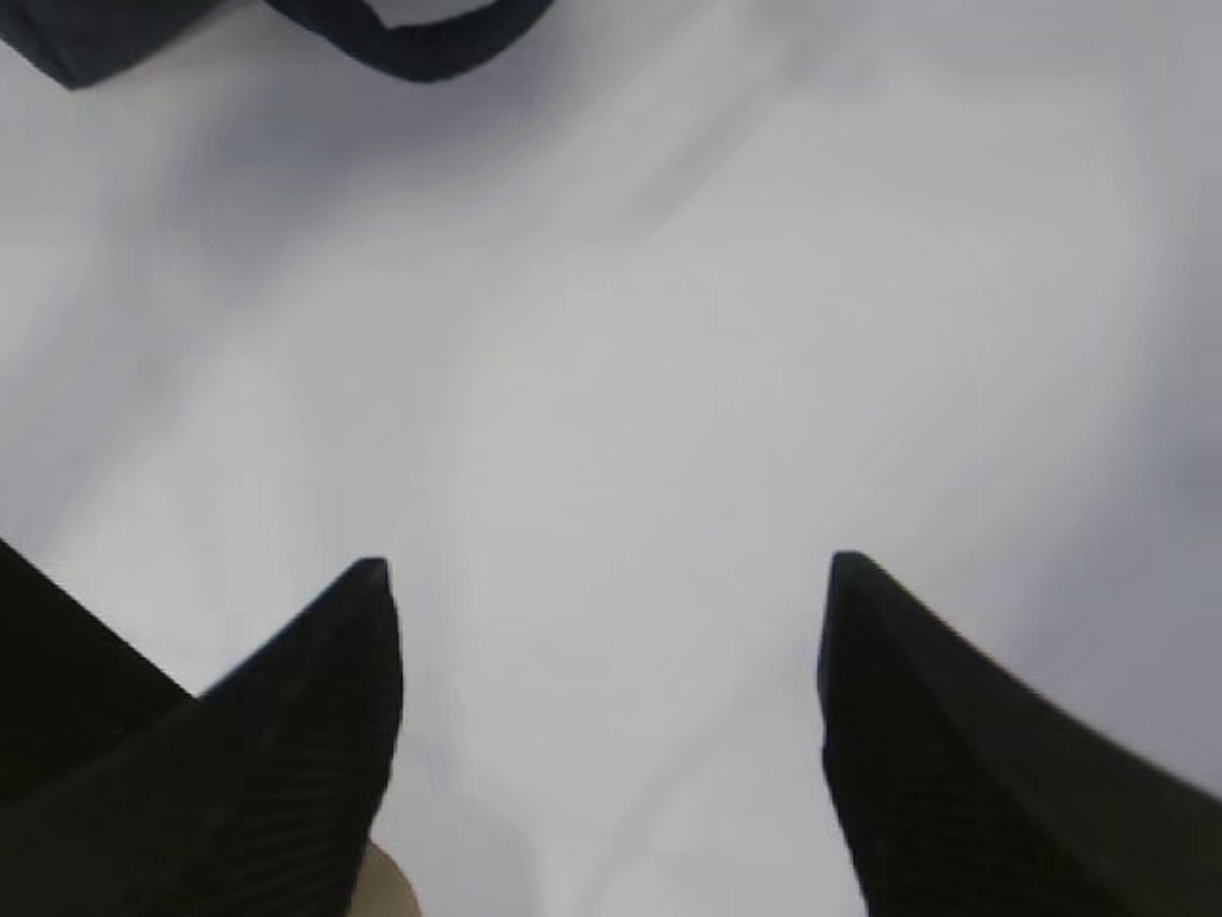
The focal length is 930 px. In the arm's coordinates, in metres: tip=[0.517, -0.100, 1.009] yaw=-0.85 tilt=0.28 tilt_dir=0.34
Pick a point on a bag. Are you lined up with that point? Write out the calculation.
Bag: pixel (83, 42)
Spot straight below the gripper: (527, 391)
Offset right in the picture ~ -0.128 m
Offset up in the picture ~ 0.110 m
Picture right, in the arm's axes = (cos(yaw), sin(yaw)) = (cos(-0.85), sin(-0.85)) = (0.660, -0.751)
Picture up, in the arm's axes = (-sin(yaw), cos(yaw)) = (0.751, 0.660)
Move = offset right * picture right + offset up * picture up = -0.128 * (0.660, -0.751) + 0.110 * (0.751, 0.660) = (-0.002, 0.169) m
Target = tip + move = (0.517, -0.100) + (-0.002, 0.169) = (0.515, 0.069) m
Length of the move = sqrt((-0.002)**2 + 0.169**2) = 0.169 m
Lined up (within 0.02 m)? 0.169 >= 0.02, so no
